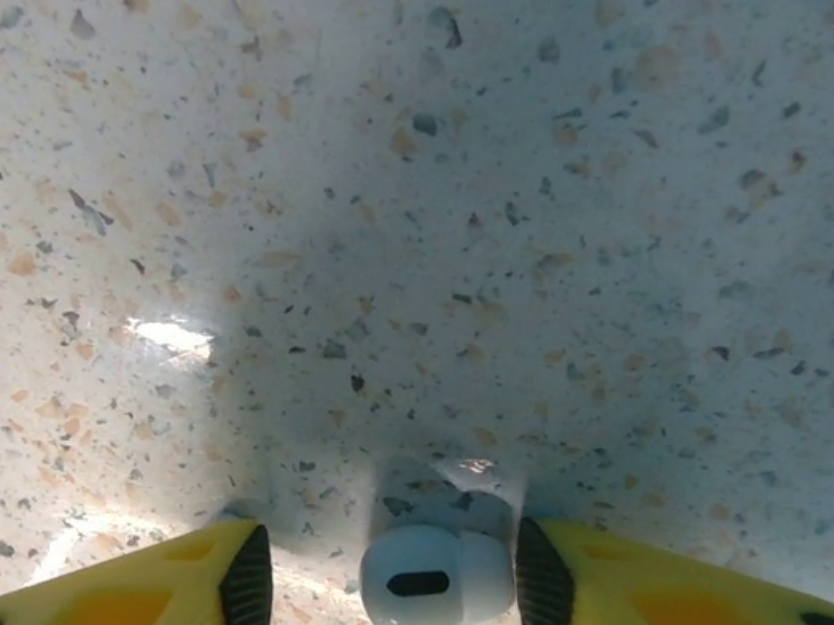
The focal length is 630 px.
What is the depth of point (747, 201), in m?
0.071
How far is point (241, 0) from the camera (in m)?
0.070
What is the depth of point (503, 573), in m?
0.089
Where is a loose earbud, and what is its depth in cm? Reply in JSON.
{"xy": [433, 573], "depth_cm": 8.5}
